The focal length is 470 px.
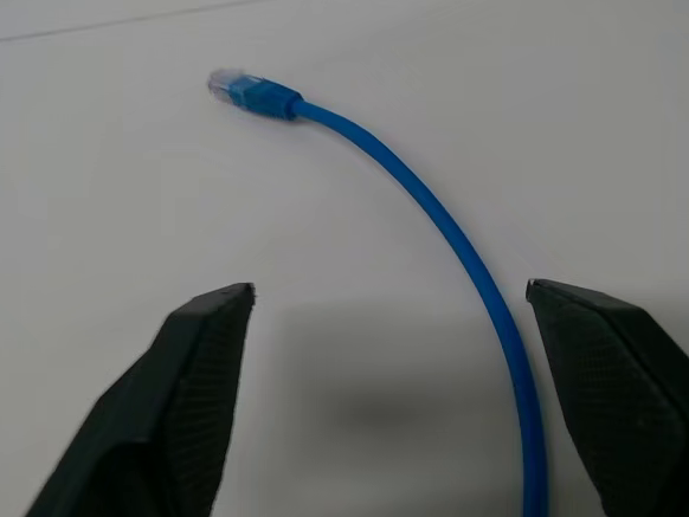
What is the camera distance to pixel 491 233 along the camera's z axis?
13.0cm

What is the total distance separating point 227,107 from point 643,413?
153 mm

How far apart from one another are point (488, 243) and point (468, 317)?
0.077 feet

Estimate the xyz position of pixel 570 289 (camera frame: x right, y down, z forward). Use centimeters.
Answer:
(4.3, 0.6, 8.9)

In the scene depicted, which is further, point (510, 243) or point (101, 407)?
point (510, 243)

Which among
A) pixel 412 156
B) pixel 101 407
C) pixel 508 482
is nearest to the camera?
pixel 101 407

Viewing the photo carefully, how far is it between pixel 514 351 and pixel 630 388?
0.143 ft

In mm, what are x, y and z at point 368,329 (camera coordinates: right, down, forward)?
(6, 18, 119)

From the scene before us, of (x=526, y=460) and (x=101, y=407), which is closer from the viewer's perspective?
(x=101, y=407)

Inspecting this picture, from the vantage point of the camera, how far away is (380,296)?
0.408ft

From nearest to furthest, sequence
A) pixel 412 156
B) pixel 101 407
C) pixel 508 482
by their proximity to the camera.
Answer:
pixel 101 407, pixel 508 482, pixel 412 156

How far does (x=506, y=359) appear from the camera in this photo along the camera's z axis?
0.11 metres

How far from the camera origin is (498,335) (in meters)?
0.11

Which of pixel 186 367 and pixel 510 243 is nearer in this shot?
pixel 186 367

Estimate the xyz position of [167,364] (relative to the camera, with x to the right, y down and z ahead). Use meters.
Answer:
(-0.025, 0.015, 0.065)

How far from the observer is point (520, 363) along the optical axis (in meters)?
0.11

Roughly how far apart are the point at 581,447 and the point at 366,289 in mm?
63

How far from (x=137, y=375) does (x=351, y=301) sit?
6.8cm

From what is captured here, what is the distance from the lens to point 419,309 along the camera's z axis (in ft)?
0.40

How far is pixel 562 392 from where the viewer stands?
0.09 m

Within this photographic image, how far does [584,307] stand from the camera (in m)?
0.08

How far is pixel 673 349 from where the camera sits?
66 mm
